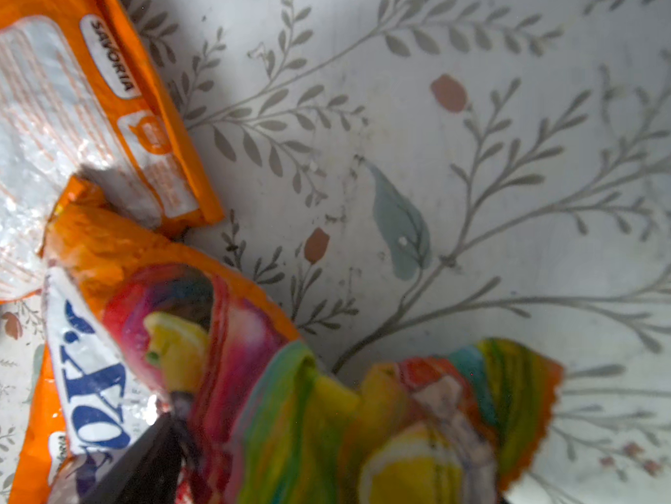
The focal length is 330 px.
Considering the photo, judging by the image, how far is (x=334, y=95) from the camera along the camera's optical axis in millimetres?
90

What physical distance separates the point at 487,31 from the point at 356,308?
0.241ft

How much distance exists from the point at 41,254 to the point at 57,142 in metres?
0.031

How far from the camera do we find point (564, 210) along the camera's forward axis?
0.283ft

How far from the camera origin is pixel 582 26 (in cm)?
7.9

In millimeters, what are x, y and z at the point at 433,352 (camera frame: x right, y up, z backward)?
(27, -26, -98)

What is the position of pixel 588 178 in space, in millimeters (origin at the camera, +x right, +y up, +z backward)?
(59, 16, -84)

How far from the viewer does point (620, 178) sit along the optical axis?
0.274 feet

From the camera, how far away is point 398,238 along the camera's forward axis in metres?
0.094

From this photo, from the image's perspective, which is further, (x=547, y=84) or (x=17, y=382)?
(x=17, y=382)

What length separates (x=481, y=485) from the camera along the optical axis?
6.0cm

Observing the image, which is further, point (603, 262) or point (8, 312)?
point (8, 312)

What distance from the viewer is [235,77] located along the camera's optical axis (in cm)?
9.4

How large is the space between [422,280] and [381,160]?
1.29 inches

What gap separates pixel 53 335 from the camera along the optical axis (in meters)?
0.078

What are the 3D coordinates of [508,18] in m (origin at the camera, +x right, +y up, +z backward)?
(0.040, 0.051, -0.081)

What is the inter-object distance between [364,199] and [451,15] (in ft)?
0.151

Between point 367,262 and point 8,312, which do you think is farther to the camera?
point 8,312

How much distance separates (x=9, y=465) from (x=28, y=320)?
7.4 cm

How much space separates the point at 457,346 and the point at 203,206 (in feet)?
0.262

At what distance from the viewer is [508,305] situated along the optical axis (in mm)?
92
